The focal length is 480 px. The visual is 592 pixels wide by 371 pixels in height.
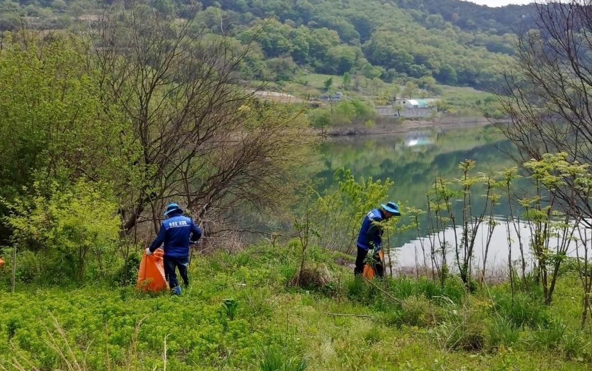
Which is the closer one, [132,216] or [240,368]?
[240,368]

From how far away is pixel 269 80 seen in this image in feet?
50.0

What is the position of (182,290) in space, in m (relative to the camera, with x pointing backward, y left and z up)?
(-7.92, 1.91, -1.75)

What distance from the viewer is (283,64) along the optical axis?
64.3 ft

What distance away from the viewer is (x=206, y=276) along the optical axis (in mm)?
9281

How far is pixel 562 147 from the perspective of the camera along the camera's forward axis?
9765mm

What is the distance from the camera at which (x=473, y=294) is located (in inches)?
298

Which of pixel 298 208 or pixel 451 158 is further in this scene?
pixel 451 158

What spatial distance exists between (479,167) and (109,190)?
3459cm

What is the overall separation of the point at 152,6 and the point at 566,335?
13.8 metres

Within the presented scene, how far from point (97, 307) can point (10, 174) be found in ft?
17.0

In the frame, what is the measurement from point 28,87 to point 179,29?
17.8ft

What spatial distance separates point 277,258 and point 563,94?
6.56 meters

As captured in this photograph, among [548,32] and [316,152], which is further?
[316,152]

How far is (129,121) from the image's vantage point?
12.3 m

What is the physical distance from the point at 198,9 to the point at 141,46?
2.32 m

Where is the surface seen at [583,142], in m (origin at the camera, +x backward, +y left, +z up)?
(-10.16, -5.76, 0.85)

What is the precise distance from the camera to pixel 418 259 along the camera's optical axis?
1693 cm

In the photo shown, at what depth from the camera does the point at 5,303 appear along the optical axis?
6.30 metres

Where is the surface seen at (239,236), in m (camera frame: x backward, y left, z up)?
(-15.29, 1.82, -1.65)

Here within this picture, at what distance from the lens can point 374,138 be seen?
67.8 meters

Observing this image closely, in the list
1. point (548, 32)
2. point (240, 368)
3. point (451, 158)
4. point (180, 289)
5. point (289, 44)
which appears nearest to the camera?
point (240, 368)

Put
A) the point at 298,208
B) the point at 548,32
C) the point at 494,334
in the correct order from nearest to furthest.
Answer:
the point at 494,334
the point at 548,32
the point at 298,208
